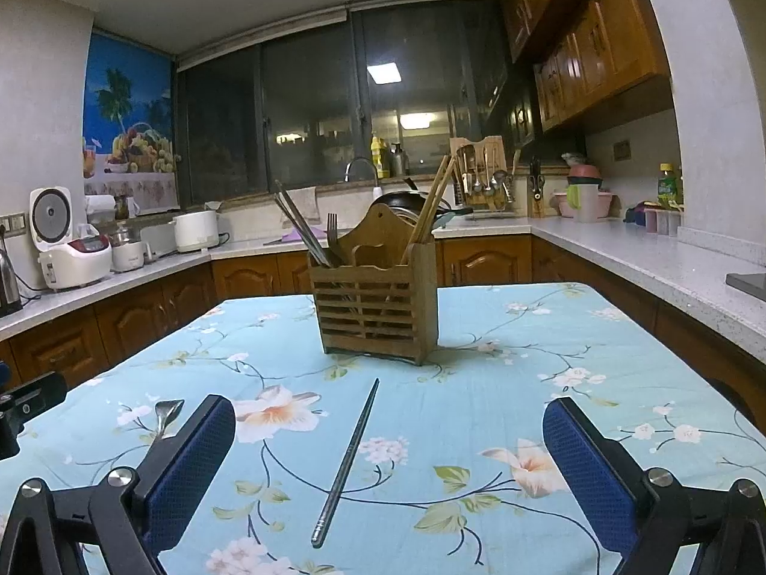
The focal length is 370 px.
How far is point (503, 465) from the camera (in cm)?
22.7
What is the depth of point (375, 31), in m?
1.947
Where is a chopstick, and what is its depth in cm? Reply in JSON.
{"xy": [330, 506], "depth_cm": 20.6}
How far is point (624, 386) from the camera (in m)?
0.286
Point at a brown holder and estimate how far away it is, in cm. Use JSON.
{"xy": [373, 310], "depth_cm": 41.7}
